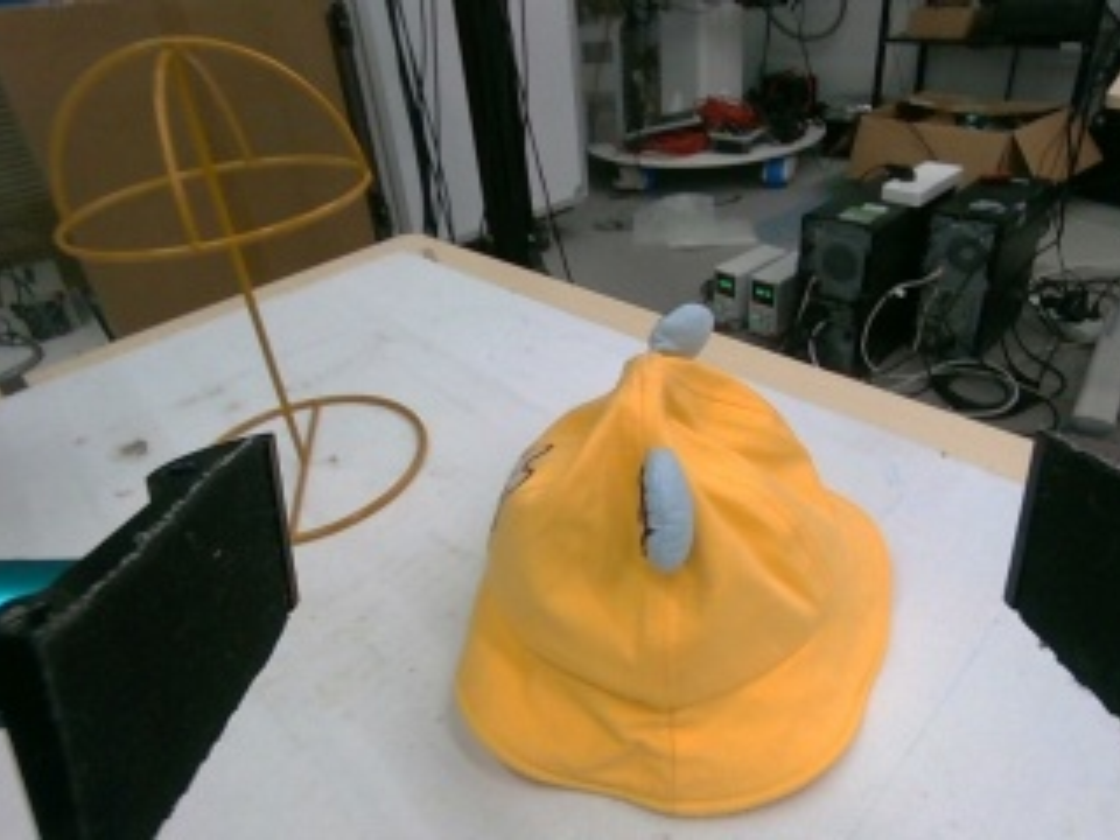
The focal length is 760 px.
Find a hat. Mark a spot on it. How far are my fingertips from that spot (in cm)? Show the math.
Where the fingertips would meet: at (628, 463), depth ≈ 11.2 cm
Hat: at (677, 586), depth ≈ 27.6 cm
Ahead = object depth - fingertip depth = 27.6 - 11.2 = 16.4 cm
Right of the fingertips ≈ 3.1 cm
Down from the fingertips ≈ 5.4 cm
Straight-line distance = sqrt(ahead^2 + right^2 + down^2) = sqrt(16.4^2 + 3.1^2 + 5.4^2) = 17.5 cm
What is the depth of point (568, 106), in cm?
254.7
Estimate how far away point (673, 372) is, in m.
0.31
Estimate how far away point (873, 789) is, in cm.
28.4
